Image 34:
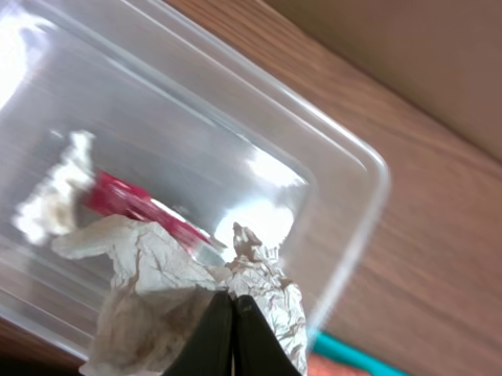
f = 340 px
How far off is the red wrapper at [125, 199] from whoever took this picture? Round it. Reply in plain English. I'd estimate 26cm.
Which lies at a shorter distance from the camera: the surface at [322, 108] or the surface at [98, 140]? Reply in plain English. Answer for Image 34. the surface at [98, 140]
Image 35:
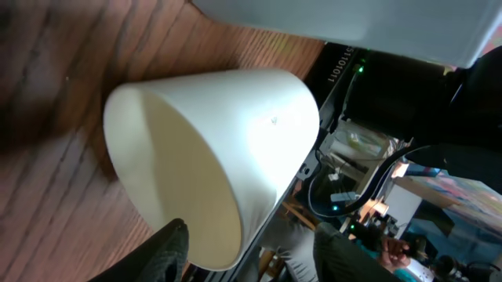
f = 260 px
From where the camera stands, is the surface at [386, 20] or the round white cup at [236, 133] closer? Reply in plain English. It's the surface at [386, 20].
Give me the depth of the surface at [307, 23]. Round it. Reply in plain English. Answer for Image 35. The camera is 8cm from the surface at [307, 23].
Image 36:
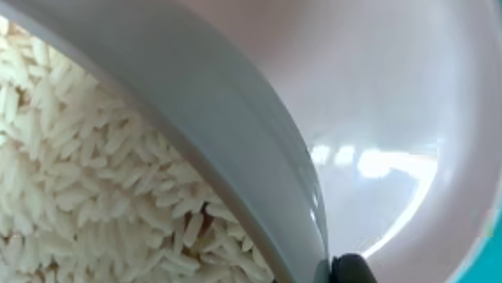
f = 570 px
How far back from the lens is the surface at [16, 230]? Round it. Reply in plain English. Roughly 11cm from the viewpoint.
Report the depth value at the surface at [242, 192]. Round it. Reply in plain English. Around 7cm.
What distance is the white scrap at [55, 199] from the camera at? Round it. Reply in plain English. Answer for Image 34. Roughly 25cm.
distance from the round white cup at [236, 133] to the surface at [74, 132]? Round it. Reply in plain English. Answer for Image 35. It comes to 6cm.
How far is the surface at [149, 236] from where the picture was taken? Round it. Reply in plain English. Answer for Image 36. The depth is 11cm.
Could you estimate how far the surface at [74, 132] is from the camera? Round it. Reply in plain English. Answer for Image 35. 10cm from the camera.
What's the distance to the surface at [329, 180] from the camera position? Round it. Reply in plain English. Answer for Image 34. Approximately 32cm.
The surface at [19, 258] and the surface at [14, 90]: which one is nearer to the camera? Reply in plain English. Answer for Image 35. The surface at [14, 90] is in front.
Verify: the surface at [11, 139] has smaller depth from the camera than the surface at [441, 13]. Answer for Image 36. yes
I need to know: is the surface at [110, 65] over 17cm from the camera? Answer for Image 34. yes
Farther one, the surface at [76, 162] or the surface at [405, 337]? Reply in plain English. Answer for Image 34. I think the surface at [405, 337].
